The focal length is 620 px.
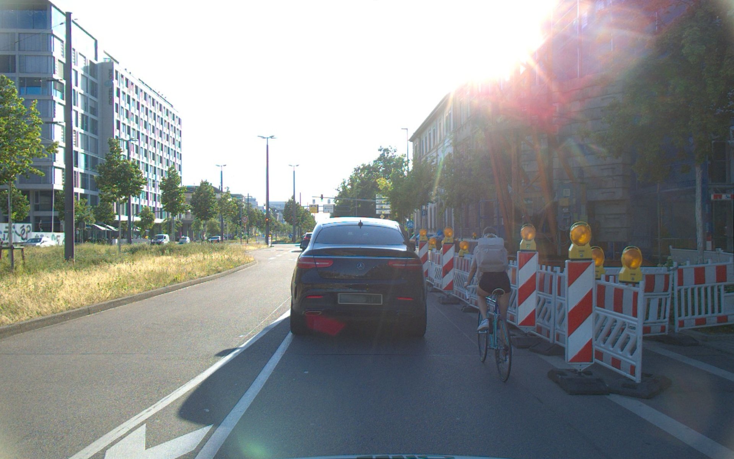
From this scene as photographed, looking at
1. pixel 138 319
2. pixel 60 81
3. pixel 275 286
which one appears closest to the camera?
pixel 138 319

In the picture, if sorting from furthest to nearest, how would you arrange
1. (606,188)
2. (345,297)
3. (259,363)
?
1. (606,188)
2. (345,297)
3. (259,363)

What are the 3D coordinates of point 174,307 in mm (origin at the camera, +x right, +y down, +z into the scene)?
(-3942, 1553, 12270)

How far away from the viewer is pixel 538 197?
584 inches

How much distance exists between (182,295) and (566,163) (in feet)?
31.5

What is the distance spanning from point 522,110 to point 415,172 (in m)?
26.3

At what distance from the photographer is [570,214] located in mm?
13808

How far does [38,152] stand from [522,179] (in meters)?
14.9

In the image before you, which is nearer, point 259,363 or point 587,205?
point 259,363

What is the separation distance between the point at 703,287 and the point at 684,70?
3.65 meters

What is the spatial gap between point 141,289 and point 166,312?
10.1 feet

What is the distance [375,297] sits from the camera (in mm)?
8242

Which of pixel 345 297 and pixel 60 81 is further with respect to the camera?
pixel 60 81

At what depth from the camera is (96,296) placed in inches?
481

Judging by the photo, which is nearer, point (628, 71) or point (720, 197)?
point (628, 71)

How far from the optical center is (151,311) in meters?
11.7

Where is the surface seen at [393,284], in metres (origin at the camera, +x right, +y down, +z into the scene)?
(0.28, 0.76, 8.33)

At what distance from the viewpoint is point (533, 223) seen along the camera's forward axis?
14.9 m

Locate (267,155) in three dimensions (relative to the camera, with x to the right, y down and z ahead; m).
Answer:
(-12.33, -7.88, 72.31)

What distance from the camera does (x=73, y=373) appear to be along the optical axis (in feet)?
21.6

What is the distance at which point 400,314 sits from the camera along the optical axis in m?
8.36

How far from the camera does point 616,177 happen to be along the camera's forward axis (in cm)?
1495

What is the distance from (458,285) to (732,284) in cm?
548
